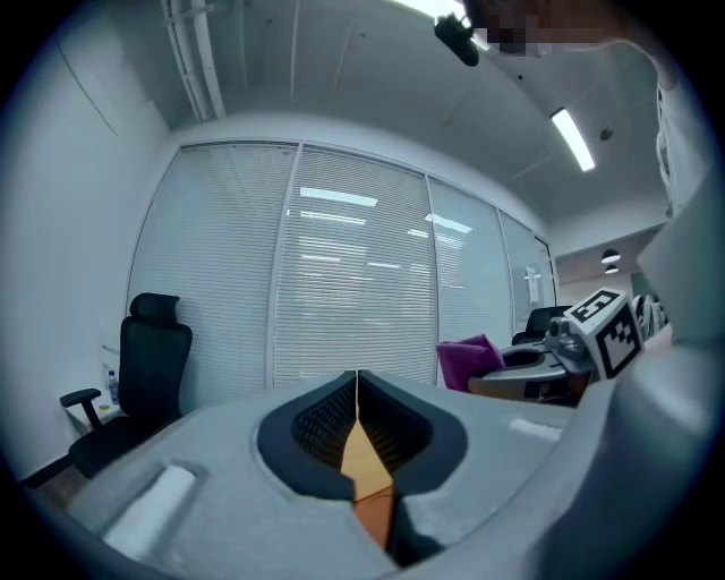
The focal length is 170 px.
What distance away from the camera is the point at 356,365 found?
3.259ft

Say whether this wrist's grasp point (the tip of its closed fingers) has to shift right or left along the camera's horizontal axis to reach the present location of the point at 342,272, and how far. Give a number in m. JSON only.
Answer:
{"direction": "left", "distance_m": 0.112}

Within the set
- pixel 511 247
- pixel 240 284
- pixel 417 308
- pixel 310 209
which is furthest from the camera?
pixel 511 247

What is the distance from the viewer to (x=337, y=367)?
3.154ft

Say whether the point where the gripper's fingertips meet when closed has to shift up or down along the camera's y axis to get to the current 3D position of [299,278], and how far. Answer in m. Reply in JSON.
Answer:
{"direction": "up", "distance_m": 0.111}

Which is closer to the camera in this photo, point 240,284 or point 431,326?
point 240,284

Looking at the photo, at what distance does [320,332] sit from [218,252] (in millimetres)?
805

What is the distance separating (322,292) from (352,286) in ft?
0.634

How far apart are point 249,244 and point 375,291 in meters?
0.844

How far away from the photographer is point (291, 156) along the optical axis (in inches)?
42.18

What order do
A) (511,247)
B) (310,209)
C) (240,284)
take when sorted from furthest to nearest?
(511,247)
(310,209)
(240,284)

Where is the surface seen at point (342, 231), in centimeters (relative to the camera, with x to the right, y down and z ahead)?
(-11.1, -37.1, 109.2)

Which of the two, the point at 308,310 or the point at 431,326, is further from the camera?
the point at 431,326

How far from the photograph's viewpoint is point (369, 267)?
3.635 ft

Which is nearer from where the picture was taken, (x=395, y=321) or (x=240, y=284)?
(x=240, y=284)

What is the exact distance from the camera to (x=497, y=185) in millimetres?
1819

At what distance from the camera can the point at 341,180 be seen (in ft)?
3.768

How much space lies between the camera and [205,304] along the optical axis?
808 mm

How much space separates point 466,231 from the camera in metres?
1.438

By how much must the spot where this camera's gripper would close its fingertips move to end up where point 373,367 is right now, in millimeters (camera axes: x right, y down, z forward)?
(79, 452, 910)

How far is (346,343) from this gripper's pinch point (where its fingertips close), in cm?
93.7

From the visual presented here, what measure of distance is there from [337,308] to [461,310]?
3.312 ft

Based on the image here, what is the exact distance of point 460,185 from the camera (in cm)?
151.6

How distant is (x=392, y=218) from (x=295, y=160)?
86.3 cm

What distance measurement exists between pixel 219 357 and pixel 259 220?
0.874m

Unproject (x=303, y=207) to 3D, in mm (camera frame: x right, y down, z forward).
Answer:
(-373, -529, 1041)

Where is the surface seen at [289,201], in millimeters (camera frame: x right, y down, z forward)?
(-464, -577, 1018)
